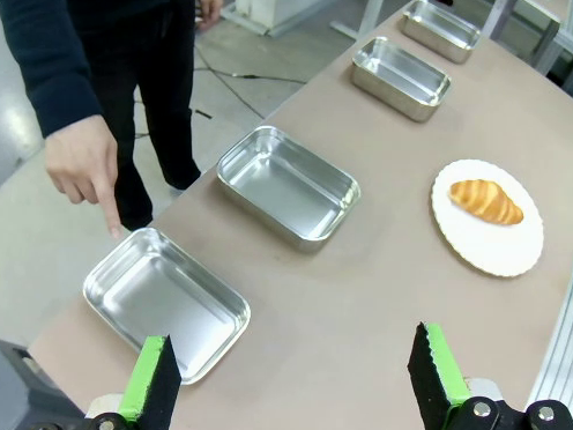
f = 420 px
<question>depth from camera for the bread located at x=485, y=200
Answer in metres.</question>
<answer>Approx. 0.630 metres.</answer>
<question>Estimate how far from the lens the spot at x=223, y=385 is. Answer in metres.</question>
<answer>Approx. 0.475 metres.</answer>
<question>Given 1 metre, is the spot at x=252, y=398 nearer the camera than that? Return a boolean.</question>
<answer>True</answer>
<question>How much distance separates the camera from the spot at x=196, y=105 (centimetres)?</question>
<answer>Approx. 190.7 centimetres.</answer>
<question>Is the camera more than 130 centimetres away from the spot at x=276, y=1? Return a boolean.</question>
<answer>True</answer>
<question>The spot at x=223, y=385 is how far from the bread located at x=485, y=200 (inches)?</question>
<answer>Approx. 19.1 inches.</answer>
